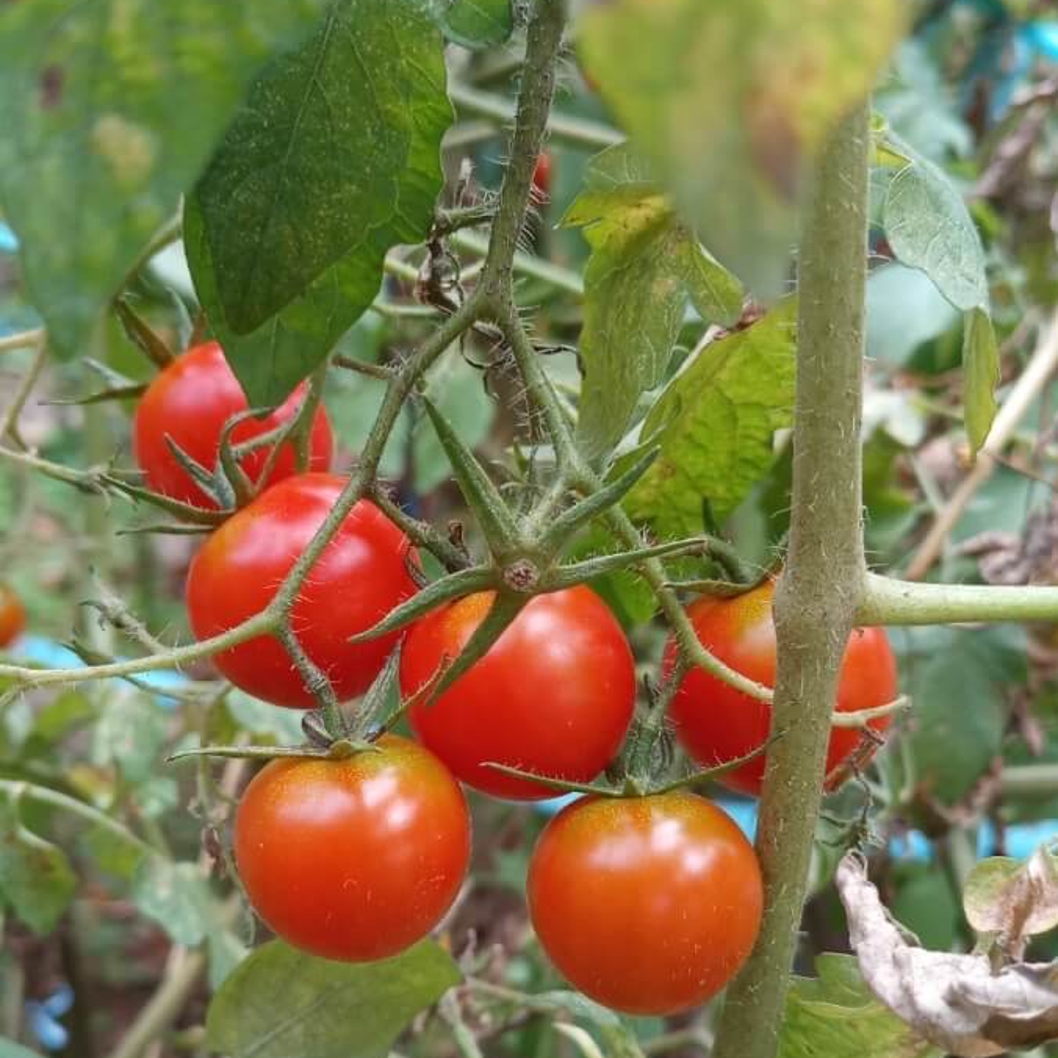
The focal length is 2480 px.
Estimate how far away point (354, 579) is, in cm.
28.6
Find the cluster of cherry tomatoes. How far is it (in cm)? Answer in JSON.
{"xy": [479, 728], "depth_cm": 28.6}
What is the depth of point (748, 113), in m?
0.162
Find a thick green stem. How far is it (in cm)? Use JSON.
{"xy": [792, 853], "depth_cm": 28.6}
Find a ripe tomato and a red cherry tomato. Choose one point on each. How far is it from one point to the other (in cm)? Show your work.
Ripe tomato: pixel (523, 690), depth ≈ 28.2 cm
Red cherry tomato: pixel (647, 900), depth ≈ 27.6 cm
Gap across the image ≈ 2.7 cm
Depth gap = 28.2 − 27.6 = 0.6 cm
Straight-line distance = √(gap across the image² + depth gap²) = √(2.7² + 0.6²) = 2.8 cm
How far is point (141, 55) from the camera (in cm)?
19.5
